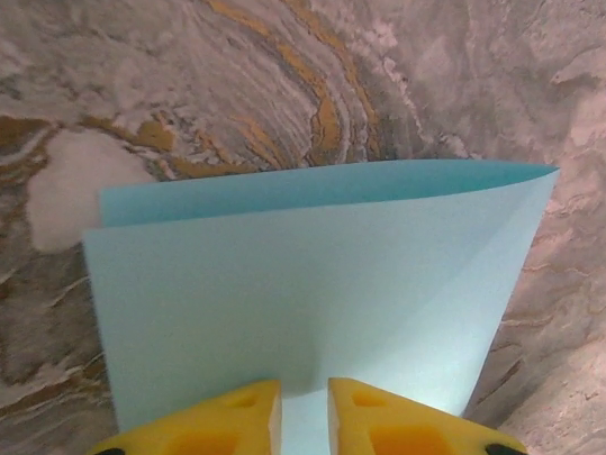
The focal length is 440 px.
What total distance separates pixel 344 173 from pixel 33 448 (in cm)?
7.5

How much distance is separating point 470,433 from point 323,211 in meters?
0.044

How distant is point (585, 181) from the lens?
0.449 feet

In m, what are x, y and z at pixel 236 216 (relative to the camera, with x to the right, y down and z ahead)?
(-0.012, -0.002, 0.077)

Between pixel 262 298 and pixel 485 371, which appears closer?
pixel 262 298

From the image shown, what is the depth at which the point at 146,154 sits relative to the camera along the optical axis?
6.8 centimetres

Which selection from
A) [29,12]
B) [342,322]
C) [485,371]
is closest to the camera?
[29,12]

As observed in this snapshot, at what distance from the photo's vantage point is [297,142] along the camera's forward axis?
81 millimetres

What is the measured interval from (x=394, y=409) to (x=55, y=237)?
61 millimetres

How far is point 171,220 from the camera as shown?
0.072 meters

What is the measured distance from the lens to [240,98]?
0.238ft

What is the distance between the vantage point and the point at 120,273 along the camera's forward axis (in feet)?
0.235

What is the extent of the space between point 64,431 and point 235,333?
35 millimetres

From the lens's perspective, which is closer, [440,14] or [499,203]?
[440,14]

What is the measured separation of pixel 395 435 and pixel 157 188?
5.5cm

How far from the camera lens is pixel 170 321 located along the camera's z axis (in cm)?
7.9

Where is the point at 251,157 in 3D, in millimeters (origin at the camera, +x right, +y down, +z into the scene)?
(-9, -12, 77)

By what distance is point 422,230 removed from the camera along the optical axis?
0.327ft

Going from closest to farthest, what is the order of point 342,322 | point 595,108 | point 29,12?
point 29,12 → point 342,322 → point 595,108

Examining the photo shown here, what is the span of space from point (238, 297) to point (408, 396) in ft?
0.228

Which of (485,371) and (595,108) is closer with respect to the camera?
(595,108)

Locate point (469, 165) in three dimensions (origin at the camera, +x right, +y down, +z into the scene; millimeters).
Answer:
(39, -14, 103)

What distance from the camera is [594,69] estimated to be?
0.390ft
